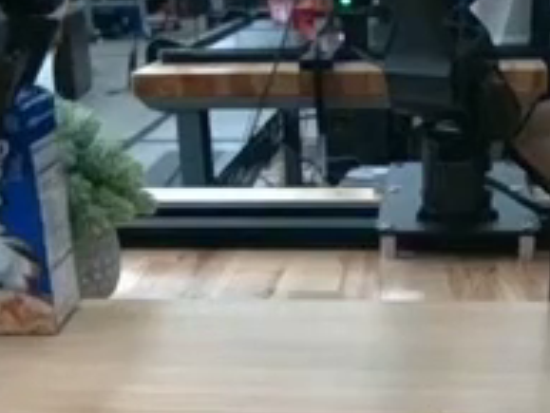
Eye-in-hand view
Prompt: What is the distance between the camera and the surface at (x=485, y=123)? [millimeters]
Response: 708 mm

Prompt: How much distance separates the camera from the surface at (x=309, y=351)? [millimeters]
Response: 459 mm

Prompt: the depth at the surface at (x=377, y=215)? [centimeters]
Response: 77.7 cm

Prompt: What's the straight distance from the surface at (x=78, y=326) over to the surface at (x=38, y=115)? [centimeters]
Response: 11.3 cm

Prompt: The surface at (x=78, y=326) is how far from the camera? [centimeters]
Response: 50.4 cm

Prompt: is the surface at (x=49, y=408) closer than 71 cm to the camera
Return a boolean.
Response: true

